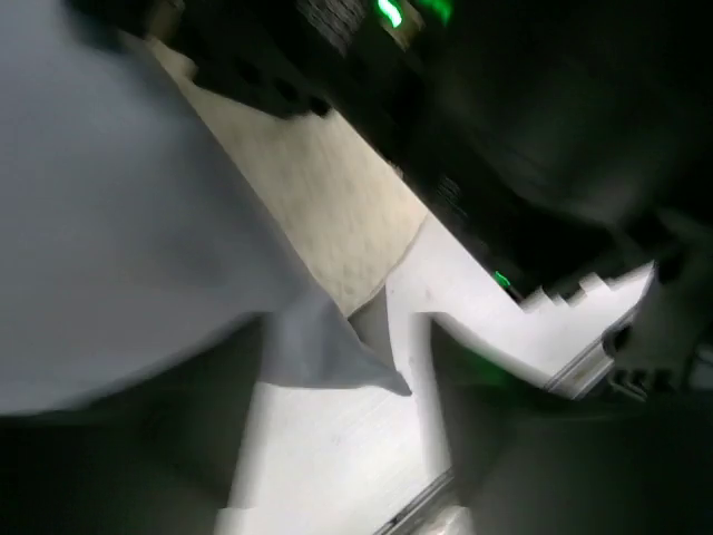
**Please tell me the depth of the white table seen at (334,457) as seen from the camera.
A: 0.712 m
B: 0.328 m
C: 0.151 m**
B

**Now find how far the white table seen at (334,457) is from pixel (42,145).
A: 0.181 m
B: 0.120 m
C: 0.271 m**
C

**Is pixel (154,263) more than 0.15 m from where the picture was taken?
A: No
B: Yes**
B

